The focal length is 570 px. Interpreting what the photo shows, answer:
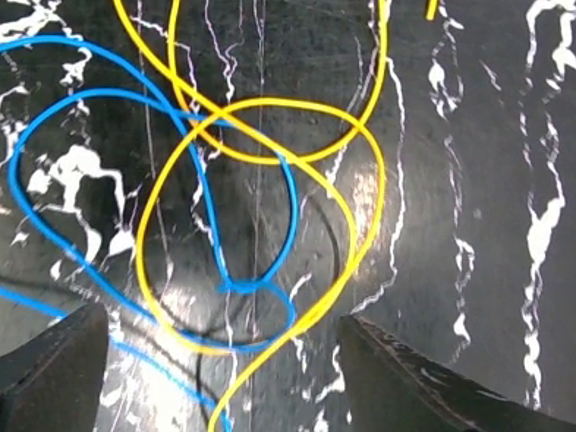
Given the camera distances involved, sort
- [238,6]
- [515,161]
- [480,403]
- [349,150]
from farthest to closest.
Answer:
[515,161], [349,150], [238,6], [480,403]

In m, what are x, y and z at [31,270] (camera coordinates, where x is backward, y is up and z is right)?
(-0.187, -0.018, -0.087)

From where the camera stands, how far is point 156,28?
0.612 ft

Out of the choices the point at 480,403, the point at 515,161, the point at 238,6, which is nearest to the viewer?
the point at 480,403

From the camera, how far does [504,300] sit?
0.253m

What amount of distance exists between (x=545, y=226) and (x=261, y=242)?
0.411 feet

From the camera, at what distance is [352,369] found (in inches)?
5.54

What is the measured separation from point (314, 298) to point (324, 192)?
4.1cm

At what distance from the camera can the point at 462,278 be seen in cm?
24.3

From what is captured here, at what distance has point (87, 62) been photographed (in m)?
0.181

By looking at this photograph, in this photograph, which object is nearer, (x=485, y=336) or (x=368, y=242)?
(x=368, y=242)

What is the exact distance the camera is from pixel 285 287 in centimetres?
21.8

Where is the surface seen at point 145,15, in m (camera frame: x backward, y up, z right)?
(-0.185, 0.065, -0.046)

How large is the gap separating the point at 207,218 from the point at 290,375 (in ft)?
0.241

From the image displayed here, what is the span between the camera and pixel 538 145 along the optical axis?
24.3cm

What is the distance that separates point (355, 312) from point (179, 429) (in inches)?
3.29

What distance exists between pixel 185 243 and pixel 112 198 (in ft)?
0.100

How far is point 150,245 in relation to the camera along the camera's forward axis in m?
0.199

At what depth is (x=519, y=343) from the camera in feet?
0.853

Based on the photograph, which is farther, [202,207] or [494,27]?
[494,27]

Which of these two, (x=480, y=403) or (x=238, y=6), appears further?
(x=238, y=6)

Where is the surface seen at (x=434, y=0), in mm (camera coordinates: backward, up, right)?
(-216, 77, 52)

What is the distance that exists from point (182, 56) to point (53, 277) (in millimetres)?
87
